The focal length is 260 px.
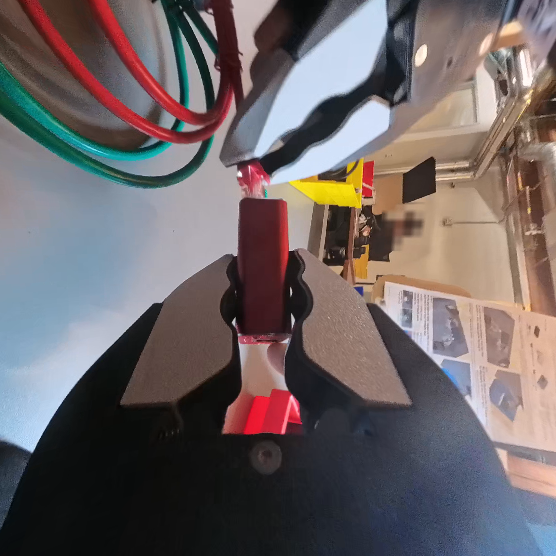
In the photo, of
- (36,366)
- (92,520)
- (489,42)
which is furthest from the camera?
(489,42)

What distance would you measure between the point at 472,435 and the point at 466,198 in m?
5.900

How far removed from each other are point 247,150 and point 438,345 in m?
0.610

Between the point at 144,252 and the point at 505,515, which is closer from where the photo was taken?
the point at 505,515

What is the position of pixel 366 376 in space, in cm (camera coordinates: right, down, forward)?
(2.3, 2.6, 7.0)

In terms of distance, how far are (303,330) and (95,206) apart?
0.124 meters

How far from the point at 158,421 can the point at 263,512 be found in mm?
29

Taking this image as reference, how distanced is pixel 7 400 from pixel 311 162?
7.04 inches

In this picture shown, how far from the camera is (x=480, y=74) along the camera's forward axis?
14.347ft

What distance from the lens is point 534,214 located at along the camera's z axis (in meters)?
3.495

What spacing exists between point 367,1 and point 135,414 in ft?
0.516

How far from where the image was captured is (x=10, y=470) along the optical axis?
92 mm

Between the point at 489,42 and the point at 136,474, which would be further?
the point at 489,42

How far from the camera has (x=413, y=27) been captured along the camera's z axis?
0.111 m

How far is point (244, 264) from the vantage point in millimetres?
111

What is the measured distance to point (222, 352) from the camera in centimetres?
7.5

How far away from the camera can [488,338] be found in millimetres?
598

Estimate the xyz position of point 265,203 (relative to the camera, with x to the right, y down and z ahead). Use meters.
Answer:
(-0.006, -0.035, 0.121)

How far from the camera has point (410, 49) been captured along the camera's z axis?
0.119 m

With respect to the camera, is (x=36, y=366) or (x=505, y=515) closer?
(x=505, y=515)

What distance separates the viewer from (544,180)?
3369mm

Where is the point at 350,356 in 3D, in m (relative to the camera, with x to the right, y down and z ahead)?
(0.020, 0.022, 0.075)

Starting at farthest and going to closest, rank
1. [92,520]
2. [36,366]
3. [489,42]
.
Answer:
[489,42] → [36,366] → [92,520]
